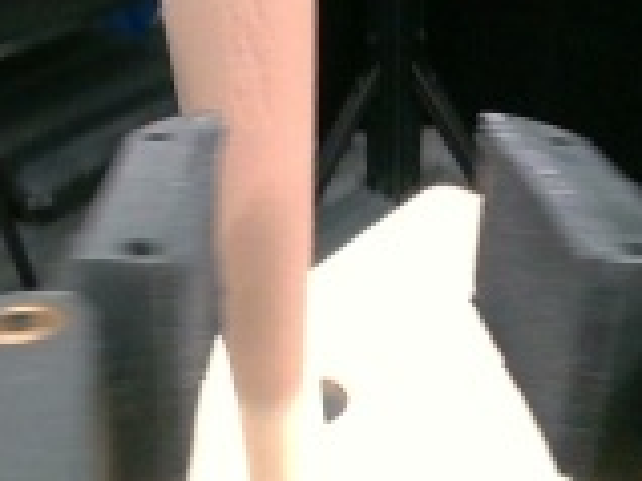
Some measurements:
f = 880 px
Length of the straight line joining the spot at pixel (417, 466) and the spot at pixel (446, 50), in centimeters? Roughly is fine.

~126 centimeters

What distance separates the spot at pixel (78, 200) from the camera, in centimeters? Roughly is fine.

Somewhere near 120 centimeters.

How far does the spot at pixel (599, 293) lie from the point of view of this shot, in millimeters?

The camera is 78 millimeters from the spot at pixel (599, 293).

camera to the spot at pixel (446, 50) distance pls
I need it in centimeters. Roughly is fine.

Around 167 centimeters.

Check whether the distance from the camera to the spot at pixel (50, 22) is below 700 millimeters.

No

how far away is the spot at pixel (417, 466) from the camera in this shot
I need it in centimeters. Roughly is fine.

Roughly 53 centimeters from the viewpoint.

